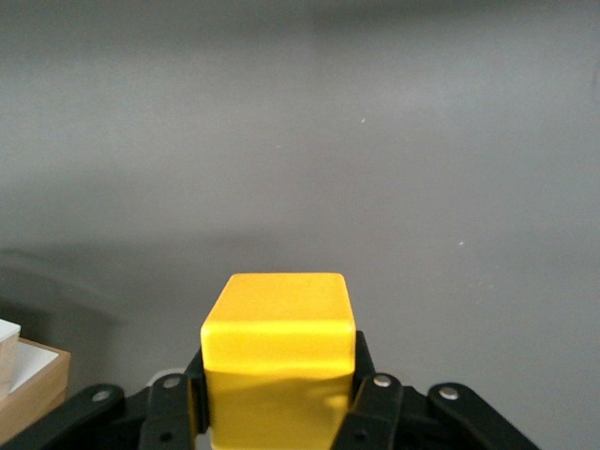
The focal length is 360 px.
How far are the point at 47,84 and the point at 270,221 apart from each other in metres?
0.389

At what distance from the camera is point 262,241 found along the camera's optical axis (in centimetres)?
57.1

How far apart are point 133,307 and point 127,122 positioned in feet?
1.014

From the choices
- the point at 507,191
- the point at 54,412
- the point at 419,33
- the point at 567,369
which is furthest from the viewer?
the point at 567,369

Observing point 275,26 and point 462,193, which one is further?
point 462,193

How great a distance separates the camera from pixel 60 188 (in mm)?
576

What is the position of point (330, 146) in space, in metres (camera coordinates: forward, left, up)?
(0.527, -0.040, 0.116)

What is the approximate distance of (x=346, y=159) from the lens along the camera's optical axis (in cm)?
52.9

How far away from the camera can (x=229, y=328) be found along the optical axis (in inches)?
4.57

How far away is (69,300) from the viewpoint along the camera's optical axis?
628mm

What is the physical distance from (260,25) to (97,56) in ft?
0.791

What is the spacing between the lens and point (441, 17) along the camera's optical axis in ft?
1.551

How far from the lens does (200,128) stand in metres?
0.534

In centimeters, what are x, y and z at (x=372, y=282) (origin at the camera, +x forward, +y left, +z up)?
(57.6, -11.1, -8.9)

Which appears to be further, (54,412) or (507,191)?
(507,191)

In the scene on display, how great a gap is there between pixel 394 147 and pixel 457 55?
14.3 centimetres

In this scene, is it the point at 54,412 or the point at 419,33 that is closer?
the point at 54,412

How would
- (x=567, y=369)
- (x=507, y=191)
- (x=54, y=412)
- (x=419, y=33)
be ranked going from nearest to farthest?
1. (x=54, y=412)
2. (x=419, y=33)
3. (x=507, y=191)
4. (x=567, y=369)

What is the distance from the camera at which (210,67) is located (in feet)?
1.677

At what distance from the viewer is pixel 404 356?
1.988ft

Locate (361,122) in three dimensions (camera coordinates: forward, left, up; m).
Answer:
(0.515, -0.084, 0.148)

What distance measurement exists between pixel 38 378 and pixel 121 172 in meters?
0.362

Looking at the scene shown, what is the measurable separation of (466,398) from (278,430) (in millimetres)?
62
